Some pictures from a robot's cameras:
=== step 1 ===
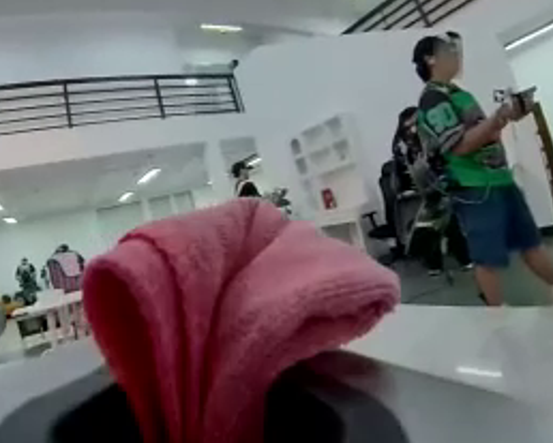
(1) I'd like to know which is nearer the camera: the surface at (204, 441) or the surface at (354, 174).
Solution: The surface at (204, 441)
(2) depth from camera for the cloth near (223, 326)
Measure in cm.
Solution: 8 cm
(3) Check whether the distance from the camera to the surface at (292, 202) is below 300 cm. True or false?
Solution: False
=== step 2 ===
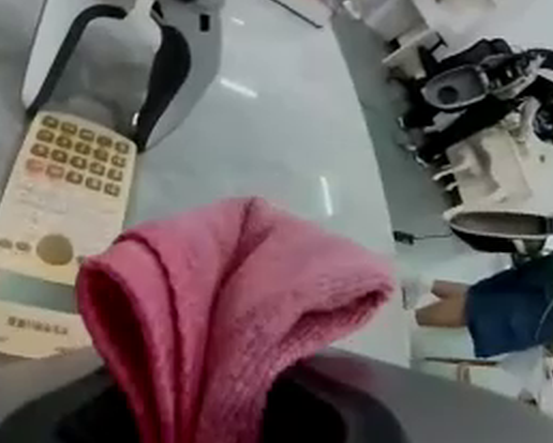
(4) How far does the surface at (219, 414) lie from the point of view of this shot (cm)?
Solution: 7 cm
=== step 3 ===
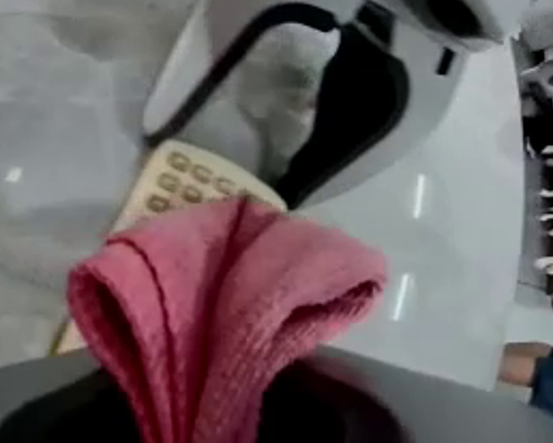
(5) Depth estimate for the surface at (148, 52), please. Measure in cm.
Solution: 14 cm
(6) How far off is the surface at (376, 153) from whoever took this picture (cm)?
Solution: 14 cm
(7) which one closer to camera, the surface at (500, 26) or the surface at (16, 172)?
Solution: The surface at (500, 26)
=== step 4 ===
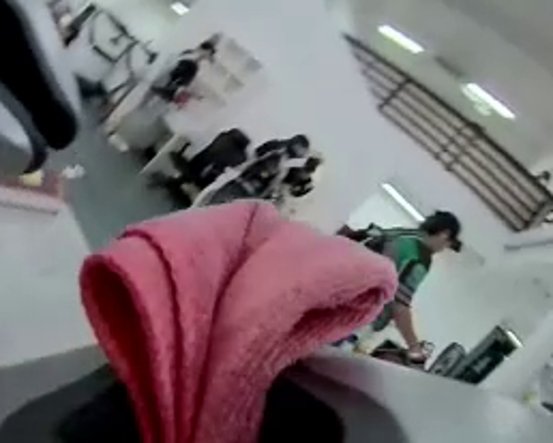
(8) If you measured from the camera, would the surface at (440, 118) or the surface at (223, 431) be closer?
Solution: The surface at (223, 431)
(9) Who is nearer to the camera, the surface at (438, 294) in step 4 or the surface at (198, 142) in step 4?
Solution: The surface at (198, 142) in step 4
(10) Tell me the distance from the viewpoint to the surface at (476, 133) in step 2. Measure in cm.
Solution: 266 cm
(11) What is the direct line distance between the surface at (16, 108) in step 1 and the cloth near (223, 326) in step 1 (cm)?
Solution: 500 cm
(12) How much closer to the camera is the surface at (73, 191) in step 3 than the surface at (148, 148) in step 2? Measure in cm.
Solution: 9 cm
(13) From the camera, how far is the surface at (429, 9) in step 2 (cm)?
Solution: 291 cm
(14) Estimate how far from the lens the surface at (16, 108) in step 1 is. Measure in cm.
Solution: 331 cm
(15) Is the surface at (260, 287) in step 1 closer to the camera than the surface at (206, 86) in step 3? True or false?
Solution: True
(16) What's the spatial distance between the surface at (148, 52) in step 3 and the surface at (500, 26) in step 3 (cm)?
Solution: 15 cm
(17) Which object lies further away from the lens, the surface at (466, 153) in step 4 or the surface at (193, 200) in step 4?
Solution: The surface at (466, 153) in step 4
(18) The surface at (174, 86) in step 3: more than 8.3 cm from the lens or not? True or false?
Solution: True
